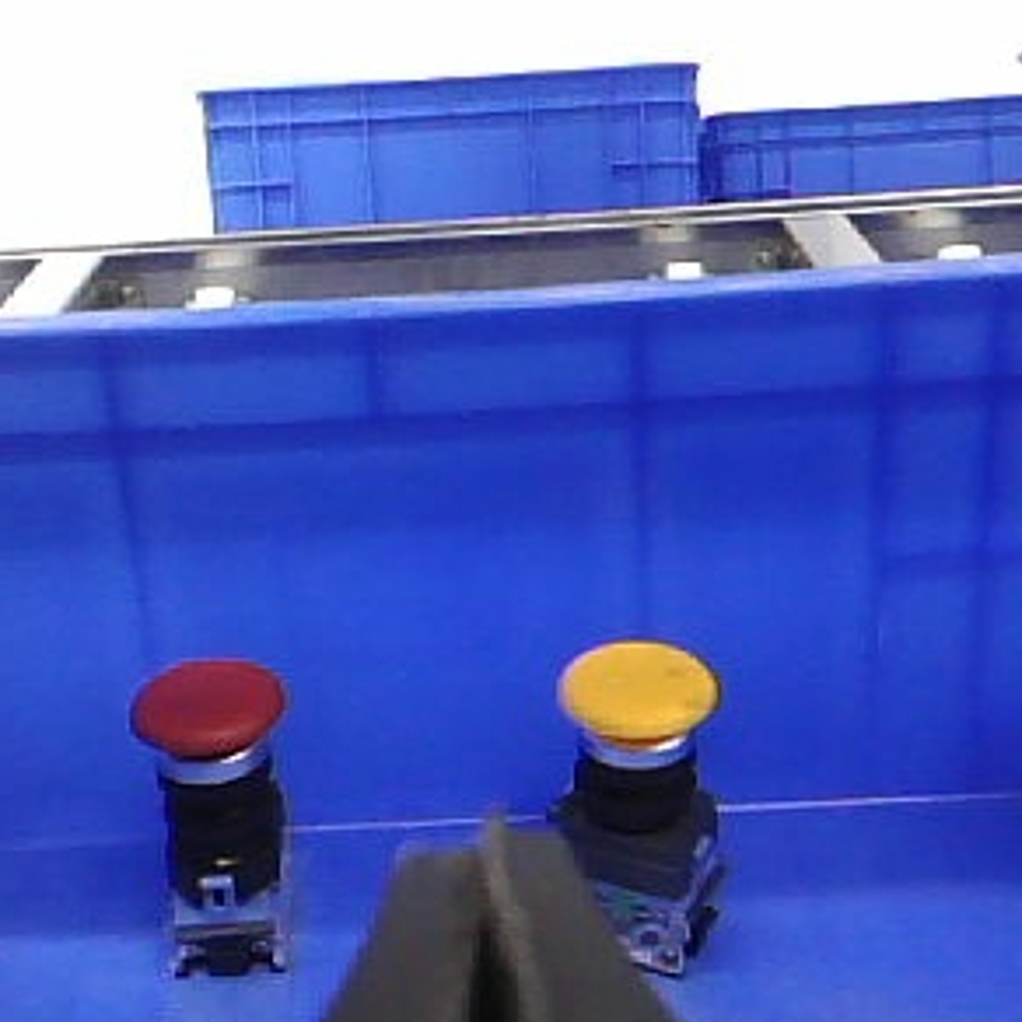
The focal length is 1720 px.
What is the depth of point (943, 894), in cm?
46.8
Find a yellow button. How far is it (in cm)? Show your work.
Pixel: (628, 691)
Opposite edges: (561, 693), (719, 693)
Size in pixels = 719 - 561 = 158 px
Physical size ≈ 3.9 cm
Distance from the camera = focal length × physical size / size in pixels = 1720 × 3.9 / 158 = 42.5 cm
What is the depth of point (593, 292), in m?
0.452
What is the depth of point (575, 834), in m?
0.438
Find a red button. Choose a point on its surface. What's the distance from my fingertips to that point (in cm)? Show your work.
Where the fingertips would meet: pixel (495, 975), depth ≈ 11.7 cm
Red button: pixel (208, 708), depth ≈ 43.2 cm
Forward = object depth - fingertip depth = 43.2 - 11.7 = 31.5 cm
Right of the fingertips ≈ -6.4 cm
Down from the fingertips ≈ 2.0 cm
Total distance = √(forward² + right² + down²) = √(31.5² + (-6.4)² + 2.0²) = 32.2 cm
